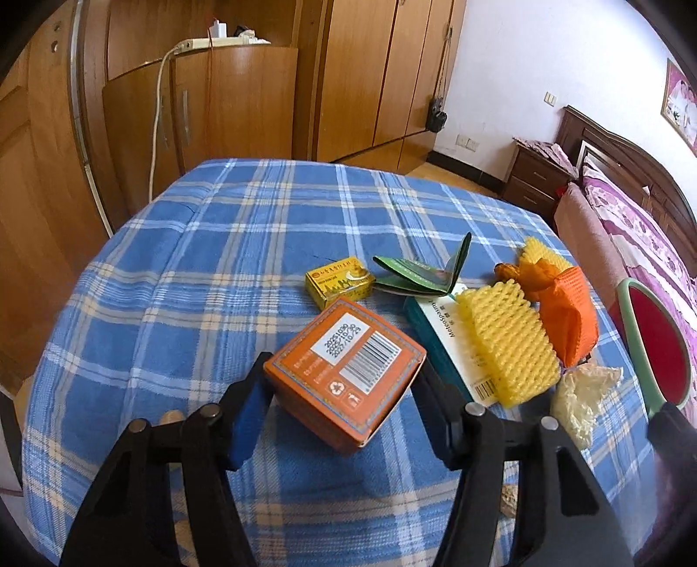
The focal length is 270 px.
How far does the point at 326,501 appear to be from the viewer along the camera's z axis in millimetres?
98

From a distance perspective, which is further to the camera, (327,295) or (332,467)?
(327,295)

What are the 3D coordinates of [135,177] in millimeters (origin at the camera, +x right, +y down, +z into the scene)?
(-669, -354, 605)

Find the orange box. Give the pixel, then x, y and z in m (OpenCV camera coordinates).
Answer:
[346, 377], at (0.000, 0.029, 0.086)

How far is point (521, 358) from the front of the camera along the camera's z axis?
12.3 centimetres

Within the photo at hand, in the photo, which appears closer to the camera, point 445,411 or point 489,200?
point 445,411

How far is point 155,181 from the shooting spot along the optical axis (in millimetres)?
563

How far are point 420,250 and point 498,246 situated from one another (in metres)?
0.112

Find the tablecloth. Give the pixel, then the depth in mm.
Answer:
(174, 284), 170 mm

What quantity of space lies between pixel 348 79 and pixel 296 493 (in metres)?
0.947

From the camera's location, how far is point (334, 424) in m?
0.077

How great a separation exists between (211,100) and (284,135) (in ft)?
0.876

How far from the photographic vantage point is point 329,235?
233 mm

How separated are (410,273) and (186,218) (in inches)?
8.40

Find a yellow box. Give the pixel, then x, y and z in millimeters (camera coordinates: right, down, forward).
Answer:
(340, 284), at (-3, -3, 173)

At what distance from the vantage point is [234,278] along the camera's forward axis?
18.5 cm

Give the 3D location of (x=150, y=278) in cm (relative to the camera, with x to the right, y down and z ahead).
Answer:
(-15.2, -0.8, 16.9)

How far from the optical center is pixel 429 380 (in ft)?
0.300

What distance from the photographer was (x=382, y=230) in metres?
0.247

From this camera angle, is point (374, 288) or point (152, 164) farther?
point (152, 164)
